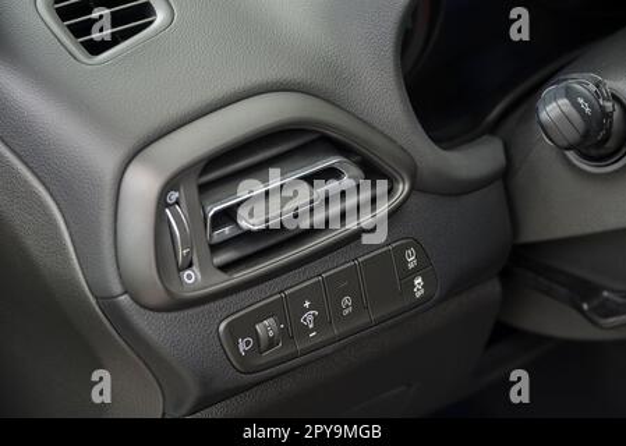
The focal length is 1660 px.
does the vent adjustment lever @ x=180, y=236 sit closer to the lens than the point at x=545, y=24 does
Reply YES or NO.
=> YES
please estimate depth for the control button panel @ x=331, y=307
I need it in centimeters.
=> The depth is 94.5 cm.
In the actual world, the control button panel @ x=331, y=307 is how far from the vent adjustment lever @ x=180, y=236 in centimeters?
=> Around 10.4 cm, point to point.
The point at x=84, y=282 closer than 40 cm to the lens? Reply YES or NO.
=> NO
